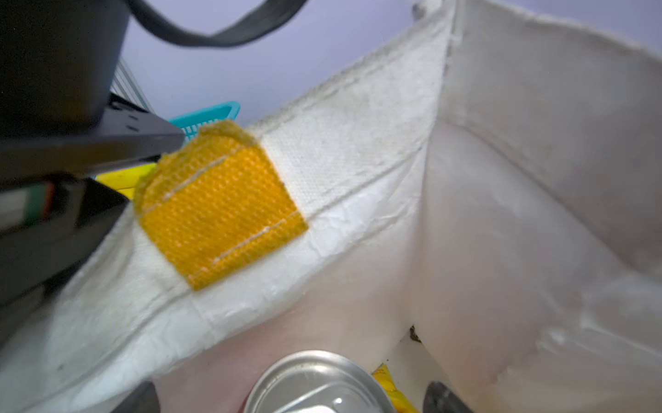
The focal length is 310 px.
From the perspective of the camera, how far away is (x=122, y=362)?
3.10 inches

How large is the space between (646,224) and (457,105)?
49 millimetres

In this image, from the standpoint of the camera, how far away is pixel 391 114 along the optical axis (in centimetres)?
8.8

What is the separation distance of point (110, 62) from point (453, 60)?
0.082m

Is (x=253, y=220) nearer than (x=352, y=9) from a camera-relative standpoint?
Yes

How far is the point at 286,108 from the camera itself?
83 millimetres

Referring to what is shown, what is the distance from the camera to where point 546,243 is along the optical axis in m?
0.099

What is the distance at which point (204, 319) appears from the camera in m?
0.088

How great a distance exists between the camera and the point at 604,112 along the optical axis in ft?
0.250

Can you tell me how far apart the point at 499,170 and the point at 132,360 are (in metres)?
0.118

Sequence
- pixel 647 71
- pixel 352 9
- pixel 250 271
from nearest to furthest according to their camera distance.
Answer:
1. pixel 647 71
2. pixel 250 271
3. pixel 352 9

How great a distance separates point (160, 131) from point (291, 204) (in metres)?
0.042

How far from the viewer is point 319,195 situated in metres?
0.090

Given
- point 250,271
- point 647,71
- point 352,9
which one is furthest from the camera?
point 352,9

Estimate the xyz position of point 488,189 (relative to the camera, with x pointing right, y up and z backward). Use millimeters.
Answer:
(48, 5, -104)

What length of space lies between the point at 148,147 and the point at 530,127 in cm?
9.9

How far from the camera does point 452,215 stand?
11.9 cm

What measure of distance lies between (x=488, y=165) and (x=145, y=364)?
0.115 m

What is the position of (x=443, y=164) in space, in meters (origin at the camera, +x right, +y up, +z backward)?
(0.036, 0.012, -0.109)

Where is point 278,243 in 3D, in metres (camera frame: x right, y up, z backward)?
(-0.016, -0.010, -0.089)

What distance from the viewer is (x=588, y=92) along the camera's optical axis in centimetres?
7.7

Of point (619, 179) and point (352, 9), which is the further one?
point (352, 9)
